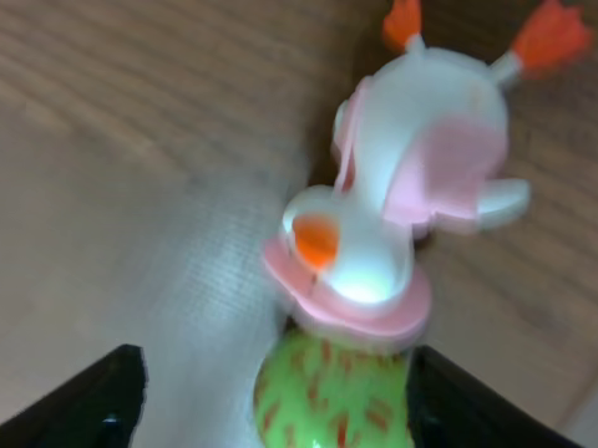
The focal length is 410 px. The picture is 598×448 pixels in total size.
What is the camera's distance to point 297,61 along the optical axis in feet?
0.563

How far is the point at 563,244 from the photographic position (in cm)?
17.9

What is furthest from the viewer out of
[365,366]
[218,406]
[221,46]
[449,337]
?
[218,406]

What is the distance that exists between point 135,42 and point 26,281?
0.466 feet

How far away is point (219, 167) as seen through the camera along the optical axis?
0.186 meters

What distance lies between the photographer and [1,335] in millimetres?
223

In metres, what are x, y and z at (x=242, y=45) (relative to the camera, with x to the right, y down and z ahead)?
(-0.025, -0.077, 0.172)

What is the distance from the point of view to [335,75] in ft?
0.562

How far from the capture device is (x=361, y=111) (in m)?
0.135

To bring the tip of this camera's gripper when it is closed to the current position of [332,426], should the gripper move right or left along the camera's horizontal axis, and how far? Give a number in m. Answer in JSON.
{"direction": "right", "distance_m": 0.020}

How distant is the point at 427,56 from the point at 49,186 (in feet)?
0.604

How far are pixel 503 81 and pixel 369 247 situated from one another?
6.6 cm

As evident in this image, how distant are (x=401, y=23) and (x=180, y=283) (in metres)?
0.152

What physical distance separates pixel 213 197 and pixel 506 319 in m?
0.145

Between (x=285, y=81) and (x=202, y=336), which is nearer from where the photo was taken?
(x=285, y=81)

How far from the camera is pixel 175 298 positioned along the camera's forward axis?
0.204 m

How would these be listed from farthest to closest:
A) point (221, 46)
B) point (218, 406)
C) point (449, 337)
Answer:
point (218, 406) > point (449, 337) > point (221, 46)

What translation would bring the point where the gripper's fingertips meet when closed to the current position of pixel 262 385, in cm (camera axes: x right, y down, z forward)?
(-0.6, 3.0, 6.4)

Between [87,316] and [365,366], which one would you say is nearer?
[365,366]

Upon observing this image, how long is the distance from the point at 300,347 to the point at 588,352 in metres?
0.131

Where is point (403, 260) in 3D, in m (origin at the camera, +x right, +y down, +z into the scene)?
(0.036, 0.013, 0.143)

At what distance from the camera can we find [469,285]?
0.187 meters

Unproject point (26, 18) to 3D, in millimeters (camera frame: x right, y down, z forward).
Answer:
(-127, -96, 178)

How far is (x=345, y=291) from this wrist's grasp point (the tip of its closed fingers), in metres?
0.054

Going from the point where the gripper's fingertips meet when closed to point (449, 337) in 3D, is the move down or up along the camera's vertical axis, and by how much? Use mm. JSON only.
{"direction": "down", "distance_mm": 19}

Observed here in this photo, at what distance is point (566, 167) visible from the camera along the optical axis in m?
0.171

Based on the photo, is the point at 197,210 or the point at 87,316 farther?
the point at 87,316
